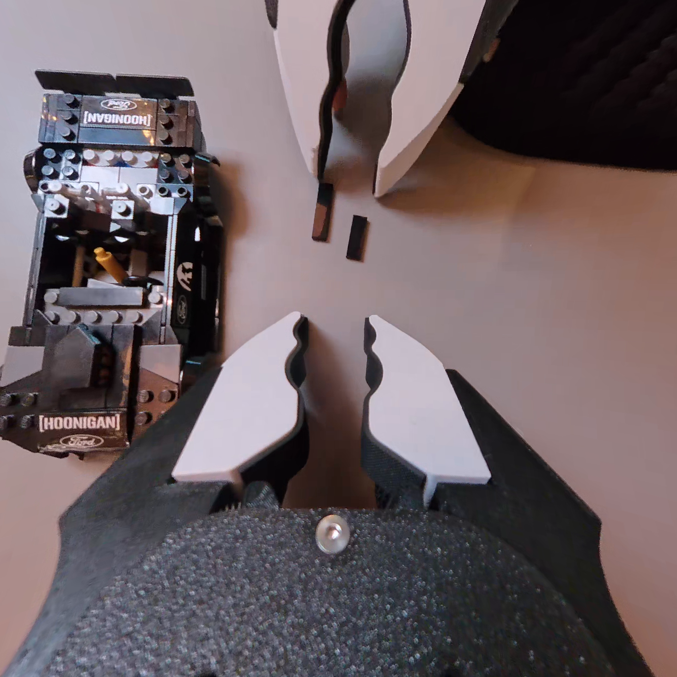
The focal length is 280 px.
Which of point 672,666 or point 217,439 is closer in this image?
point 217,439

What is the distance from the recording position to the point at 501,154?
6.63 inches

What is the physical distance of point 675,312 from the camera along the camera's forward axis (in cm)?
16.1

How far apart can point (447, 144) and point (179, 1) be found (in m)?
0.180

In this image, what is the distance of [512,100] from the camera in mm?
154

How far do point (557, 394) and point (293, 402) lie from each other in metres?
0.146

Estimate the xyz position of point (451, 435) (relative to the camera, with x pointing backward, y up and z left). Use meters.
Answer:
(-0.071, -0.024, -0.028)

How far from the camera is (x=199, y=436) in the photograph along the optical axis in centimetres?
7.0

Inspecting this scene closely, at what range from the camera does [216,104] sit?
0.161m

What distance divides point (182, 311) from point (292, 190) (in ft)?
0.292

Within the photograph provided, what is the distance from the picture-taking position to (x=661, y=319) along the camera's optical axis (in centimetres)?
16.0

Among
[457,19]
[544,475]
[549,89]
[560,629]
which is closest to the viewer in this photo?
[560,629]

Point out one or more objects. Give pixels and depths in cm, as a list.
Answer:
- part-built black car (110,256): 12.0 cm
- longer tile (323,212): 15.4 cm

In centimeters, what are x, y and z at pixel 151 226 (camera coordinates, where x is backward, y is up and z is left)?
(-12.0, 4.8, 7.9)

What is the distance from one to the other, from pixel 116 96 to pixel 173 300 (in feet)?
0.324

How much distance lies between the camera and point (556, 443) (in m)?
0.146

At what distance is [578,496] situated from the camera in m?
0.141

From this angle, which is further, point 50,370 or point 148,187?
point 148,187
